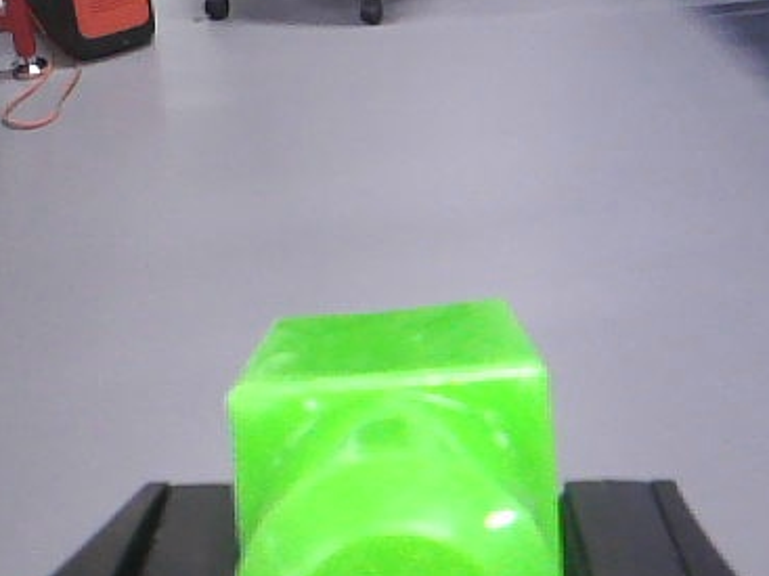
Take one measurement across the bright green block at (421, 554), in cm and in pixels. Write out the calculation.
Real size ≈ 2.8 cm
Edges: (241, 562), (561, 549)
Apparent size = sqrt((561 - 241)^2 + (562 - 549)^2) = 320 px
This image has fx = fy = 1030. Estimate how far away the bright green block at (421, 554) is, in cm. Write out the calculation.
Depth = focal length * real size / apparent size = 1030 * 2.8 / 320 = 9.0 cm
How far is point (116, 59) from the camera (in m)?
2.346
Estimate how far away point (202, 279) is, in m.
1.790
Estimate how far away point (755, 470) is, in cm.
150.8
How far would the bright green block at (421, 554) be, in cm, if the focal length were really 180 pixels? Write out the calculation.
Depth = focal length * real size / apparent size = 180 * 2.8 / 320 = 1.6 cm
